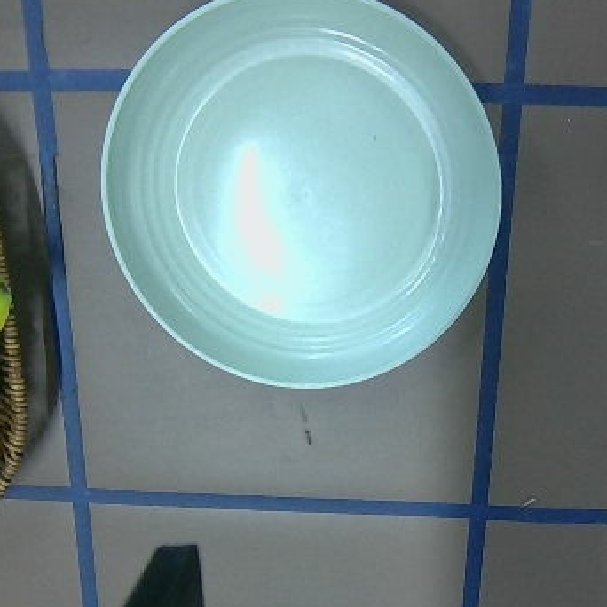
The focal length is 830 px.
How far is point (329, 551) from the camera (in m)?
0.50
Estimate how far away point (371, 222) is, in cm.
42.8
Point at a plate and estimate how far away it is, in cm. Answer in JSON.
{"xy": [300, 183], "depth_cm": 42.3}
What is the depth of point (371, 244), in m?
0.43
